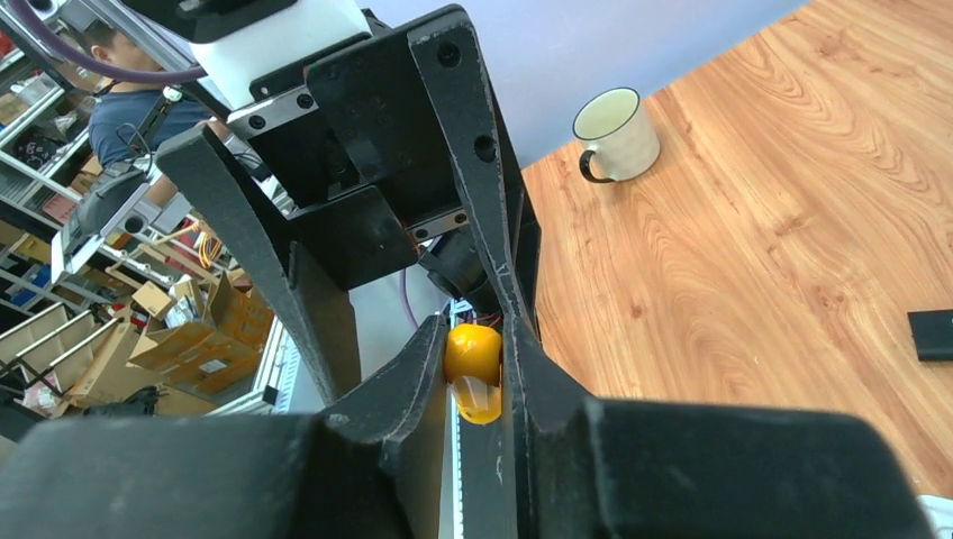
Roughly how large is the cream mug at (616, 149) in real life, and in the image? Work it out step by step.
Actual size ~ 11.4 cm
Edge pixels: (595, 98), (629, 179)
Size in pixels = sqrt((629 - 595)**2 + (179 - 98)**2) = 88 px
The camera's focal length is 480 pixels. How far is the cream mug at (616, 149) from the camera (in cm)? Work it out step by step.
Distance = focal length * actual size / size in pixels = 480 * 11.4 / 88 = 62.2 cm
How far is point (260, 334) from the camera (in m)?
2.526
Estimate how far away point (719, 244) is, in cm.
50.6
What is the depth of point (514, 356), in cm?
10.4
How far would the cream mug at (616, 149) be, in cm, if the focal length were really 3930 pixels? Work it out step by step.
Distance = focal length * actual size / size in pixels = 3930 * 11.4 / 88 = 509.1 cm
